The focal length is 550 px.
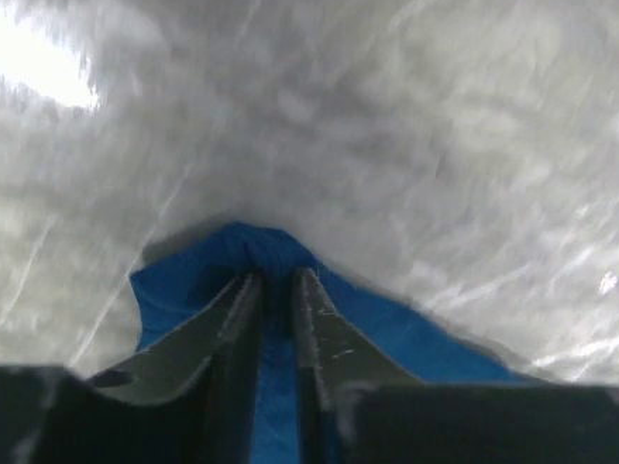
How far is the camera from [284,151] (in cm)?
13.5

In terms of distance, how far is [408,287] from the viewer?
16.9 centimetres

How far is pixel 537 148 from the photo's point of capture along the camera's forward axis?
150mm

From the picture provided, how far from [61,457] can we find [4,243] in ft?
0.37

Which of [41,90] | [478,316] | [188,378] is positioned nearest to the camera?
[188,378]

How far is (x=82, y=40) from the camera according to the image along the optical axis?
11.2 centimetres

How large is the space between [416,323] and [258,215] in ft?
0.22

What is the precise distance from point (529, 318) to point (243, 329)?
0.388 ft

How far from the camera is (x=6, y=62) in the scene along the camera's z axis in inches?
4.39

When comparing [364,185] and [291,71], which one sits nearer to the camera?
[291,71]

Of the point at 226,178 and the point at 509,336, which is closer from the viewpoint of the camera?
the point at 226,178

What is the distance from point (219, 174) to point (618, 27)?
10.5 centimetres

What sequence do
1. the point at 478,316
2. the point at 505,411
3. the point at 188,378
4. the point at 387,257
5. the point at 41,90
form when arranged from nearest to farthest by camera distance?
the point at 505,411
the point at 188,378
the point at 41,90
the point at 387,257
the point at 478,316

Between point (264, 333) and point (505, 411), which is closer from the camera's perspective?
point (505, 411)

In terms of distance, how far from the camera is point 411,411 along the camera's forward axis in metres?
0.03

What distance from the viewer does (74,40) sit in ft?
0.37

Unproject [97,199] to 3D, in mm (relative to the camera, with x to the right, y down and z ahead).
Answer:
(-51, -8, 133)

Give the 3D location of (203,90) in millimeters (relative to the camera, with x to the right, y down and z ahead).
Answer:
(-24, -32, 123)

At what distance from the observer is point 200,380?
7.5 cm

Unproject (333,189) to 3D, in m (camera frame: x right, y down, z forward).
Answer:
(0.006, -0.011, 0.145)

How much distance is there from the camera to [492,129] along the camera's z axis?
144 mm

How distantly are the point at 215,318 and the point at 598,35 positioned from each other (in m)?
0.12

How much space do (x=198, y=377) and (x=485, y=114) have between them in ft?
0.34
